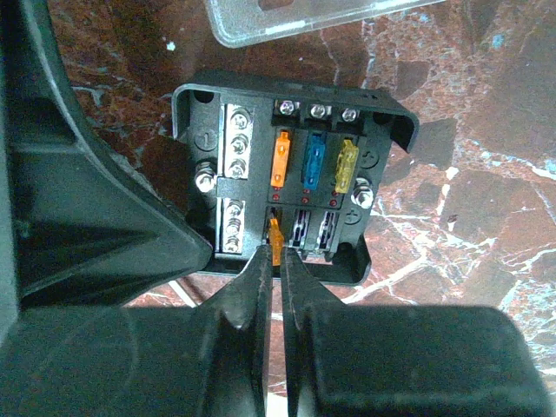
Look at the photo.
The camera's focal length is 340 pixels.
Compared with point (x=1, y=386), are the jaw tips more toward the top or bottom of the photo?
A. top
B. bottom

A

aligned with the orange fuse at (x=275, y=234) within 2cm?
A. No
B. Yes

B

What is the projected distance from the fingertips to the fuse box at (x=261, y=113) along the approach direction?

2.6cm

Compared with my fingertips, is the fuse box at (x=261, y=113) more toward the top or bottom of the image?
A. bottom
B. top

B

